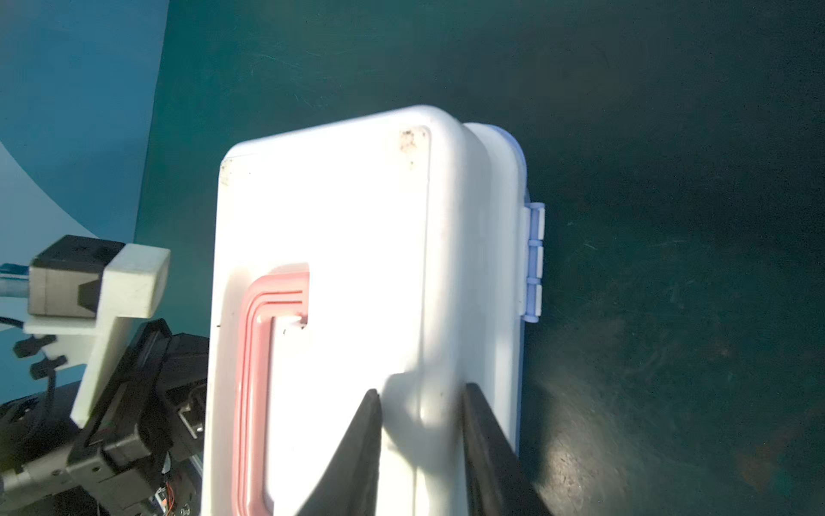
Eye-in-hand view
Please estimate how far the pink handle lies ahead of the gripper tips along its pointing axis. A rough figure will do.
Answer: About 4 centimetres.
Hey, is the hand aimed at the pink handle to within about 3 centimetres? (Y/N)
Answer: N
